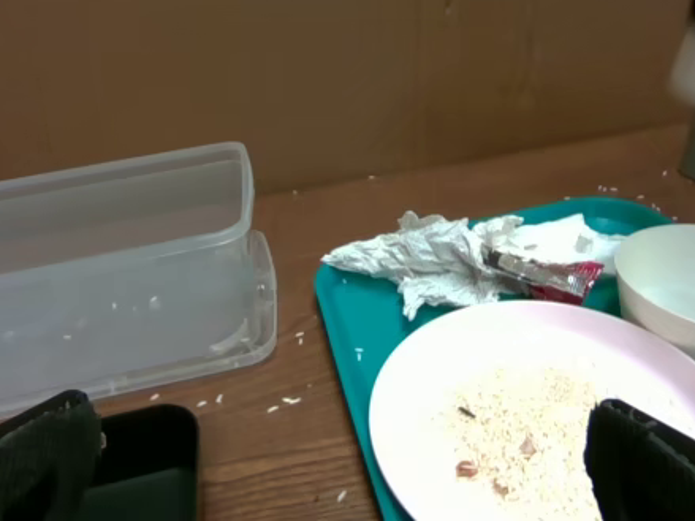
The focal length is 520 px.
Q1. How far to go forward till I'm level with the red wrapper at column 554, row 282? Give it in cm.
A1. I'd say 22.5 centimetres.

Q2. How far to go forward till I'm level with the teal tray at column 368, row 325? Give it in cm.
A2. I'd say 24.0 centimetres.

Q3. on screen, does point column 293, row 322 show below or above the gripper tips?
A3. Point column 293, row 322 appears above the gripper tips in the camera image.

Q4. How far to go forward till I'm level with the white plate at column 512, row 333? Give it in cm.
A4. I'd say 19.9 centimetres.

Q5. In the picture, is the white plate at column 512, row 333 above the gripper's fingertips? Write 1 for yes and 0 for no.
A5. 1.

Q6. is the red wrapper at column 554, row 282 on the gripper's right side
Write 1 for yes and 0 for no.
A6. 1

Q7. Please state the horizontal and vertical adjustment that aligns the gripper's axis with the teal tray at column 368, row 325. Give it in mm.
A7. Aligning the claw with the teal tray at column 368, row 325 in the gripper's frame takes 18 millimetres to the right and 151 millimetres down.

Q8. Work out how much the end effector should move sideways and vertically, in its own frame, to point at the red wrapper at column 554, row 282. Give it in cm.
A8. To line the gripper up with the red wrapper at column 554, row 282 in its own frame, it should move 14.2 centimetres to the right and 10.6 centimetres down.

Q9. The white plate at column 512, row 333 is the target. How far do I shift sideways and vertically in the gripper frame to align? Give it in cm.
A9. It's 10.8 centimetres to the right and 12.8 centimetres down.

